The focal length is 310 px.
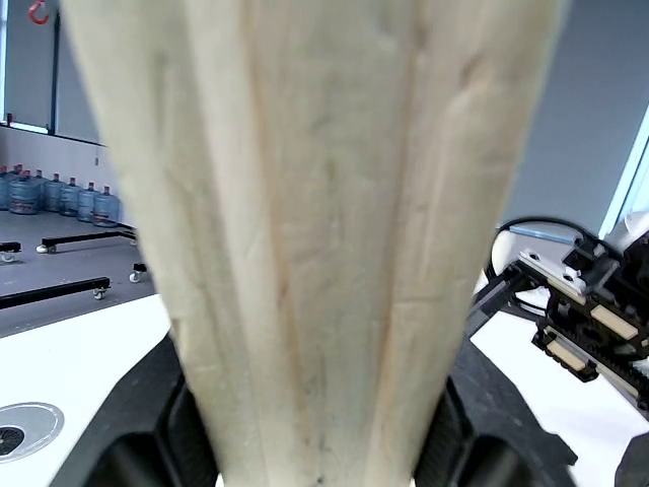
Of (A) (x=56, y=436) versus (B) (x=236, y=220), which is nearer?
(B) (x=236, y=220)

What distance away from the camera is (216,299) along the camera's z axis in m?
0.07

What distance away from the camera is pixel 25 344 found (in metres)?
0.31

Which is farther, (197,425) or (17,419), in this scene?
(17,419)

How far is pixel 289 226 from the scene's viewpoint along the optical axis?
0.208 feet

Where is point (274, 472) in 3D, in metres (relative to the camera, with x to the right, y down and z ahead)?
(-0.011, 0.045, 0.067)

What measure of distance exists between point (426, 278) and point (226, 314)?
4.3 cm

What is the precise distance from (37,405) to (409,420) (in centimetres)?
31.7

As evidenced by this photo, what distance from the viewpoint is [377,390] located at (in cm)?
6.1

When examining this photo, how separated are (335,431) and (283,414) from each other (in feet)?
0.04

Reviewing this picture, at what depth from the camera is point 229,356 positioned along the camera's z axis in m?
0.06

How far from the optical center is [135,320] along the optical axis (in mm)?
397

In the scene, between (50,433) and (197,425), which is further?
(50,433)

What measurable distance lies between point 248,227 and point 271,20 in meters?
0.04

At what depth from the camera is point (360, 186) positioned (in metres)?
0.06

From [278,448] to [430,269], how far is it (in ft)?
0.16

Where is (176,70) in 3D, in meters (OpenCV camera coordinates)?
(-0.024, -0.031, 0.050)

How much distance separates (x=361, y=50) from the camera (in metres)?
0.05

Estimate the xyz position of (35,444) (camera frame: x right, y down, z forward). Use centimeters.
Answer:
(-20.4, 12.7, 21.3)

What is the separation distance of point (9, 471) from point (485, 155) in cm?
30.8

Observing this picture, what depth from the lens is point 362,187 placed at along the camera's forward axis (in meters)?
0.06
